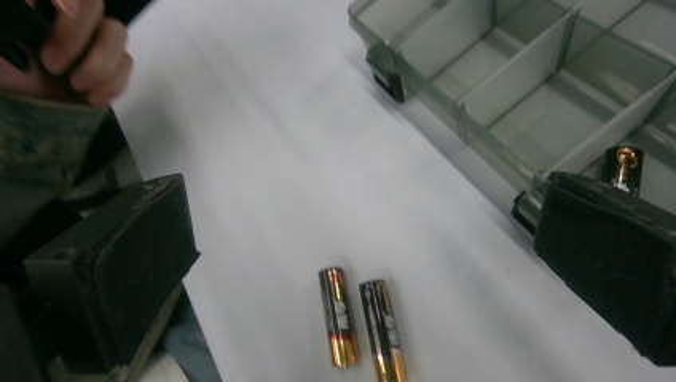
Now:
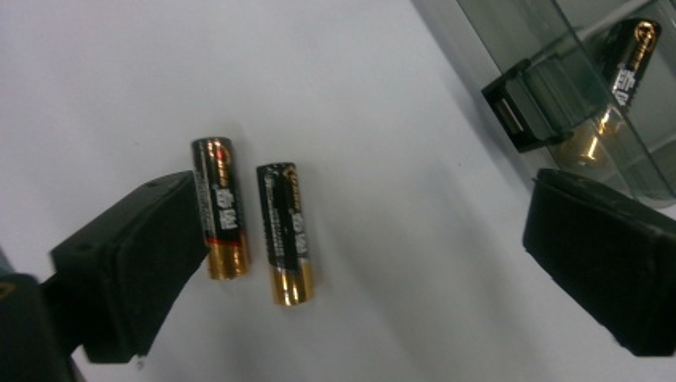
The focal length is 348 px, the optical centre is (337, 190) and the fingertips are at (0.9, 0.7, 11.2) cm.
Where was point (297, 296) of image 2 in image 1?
[391, 378]
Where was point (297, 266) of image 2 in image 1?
[390, 354]
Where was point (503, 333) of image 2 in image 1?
out of view
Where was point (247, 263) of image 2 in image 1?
[357, 355]
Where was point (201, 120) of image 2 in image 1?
[324, 255]
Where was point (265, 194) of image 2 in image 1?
[366, 303]
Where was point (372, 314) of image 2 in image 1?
out of view
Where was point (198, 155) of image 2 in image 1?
[322, 279]
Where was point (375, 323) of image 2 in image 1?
out of view
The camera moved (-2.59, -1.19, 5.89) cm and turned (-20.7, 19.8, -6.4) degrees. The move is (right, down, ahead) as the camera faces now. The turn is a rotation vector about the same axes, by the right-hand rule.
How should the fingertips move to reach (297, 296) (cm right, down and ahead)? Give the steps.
Same point in image 1: (391, 378)
Lens distortion: small
Without the rotation = (391, 378) rotated by (20.7, -19.8, 6.4) degrees = (256, 236)
Disparity in y = 236 - 296 = -60 px
Pixels from centre = 236 - 190 = 46 px
Depth = (focal length * move down - pixels from centre * move ahead) / disparity = (348 * (-1.19) - 46 * 5.89) / (-60) = (-414.12 - 270.94) / (-60) = -685.06 / (-60) = 11.4 cm
Right of the camera = (x - centre x) * depth / focal length = (297 - 337) * 11.4 / 348 = -1.3 cm
Down from the camera = (y - centre y) * depth / focal length = (296 - 190) * 11.4 / 348 = 3.5 cm
Offset = (right, down, depth) - fingertips = (-1.3, 3.5, 11.4) - (0.9, 0.7, 11.2) = (-2.2, 2.8, 0.2) cm
Between the fingers? no
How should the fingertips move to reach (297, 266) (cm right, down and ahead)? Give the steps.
Same point in image 1: (390, 354)
Lens distortion: small
Without the rotation = (390, 354) rotated by (20.7, -19.8, 6.4) degrees = (258, 216)
Disparity in y = 216 - 266 = -50 px
Pixels from centre = 216 - 190 = 26 px
Depth = (focal length * move down - pixels from centre * move ahead) / disparity = (348 * (-1.19) - 26 * 5.89) / (-50) = (-414.12 - 153.14) / (-50) = -567.26 / (-50) = 11.3 cm
Right of the camera = (x - centre x) * depth / focal length = (297 - 337) * 11.3 / 348 = -1.3 cm
Down from the camera = (y - centre y) * depth / focal length = (266 - 190) * 11.3 / 348 = 2.5 cm
Offset = (right, down, depth) - fingertips = (-1.3, 2.5, 11.3) - (0.9, 0.7, 11.2) = (-2.2, 1.8, 0.1) cm
Between the fingers? maybe
